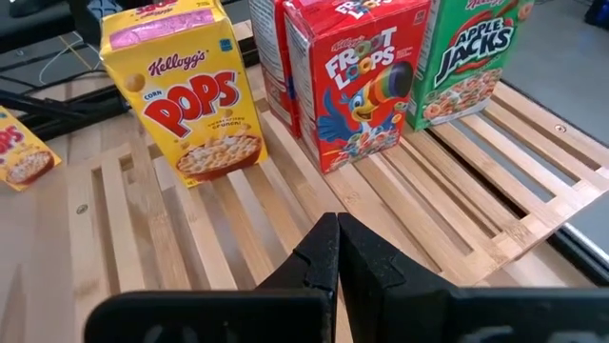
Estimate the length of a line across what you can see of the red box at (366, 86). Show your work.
Real span ≈ 7.9 cm
Opposite edges: (294, 86), (411, 86)
Span in pixels = 411 - 294 = 117 px
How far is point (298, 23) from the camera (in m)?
0.17
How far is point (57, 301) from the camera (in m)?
0.37
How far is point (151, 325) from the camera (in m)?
0.04
